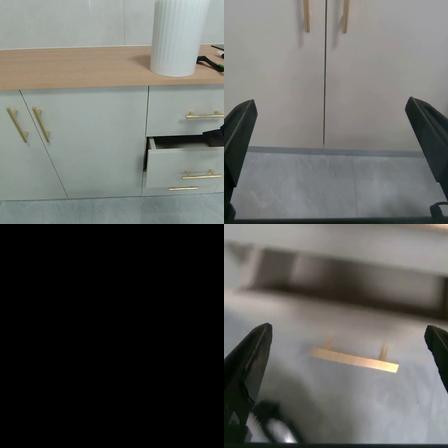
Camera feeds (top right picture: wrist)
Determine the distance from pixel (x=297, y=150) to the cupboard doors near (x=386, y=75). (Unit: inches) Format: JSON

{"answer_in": 19.4}

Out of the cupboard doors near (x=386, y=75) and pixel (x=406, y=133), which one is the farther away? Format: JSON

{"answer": "pixel (x=406, y=133)"}

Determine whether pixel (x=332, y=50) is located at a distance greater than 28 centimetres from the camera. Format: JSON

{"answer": true}

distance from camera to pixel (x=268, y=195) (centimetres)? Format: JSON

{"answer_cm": 72.5}

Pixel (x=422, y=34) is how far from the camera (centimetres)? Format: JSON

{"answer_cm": 49.0}

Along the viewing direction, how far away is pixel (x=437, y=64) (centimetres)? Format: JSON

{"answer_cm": 54.6}

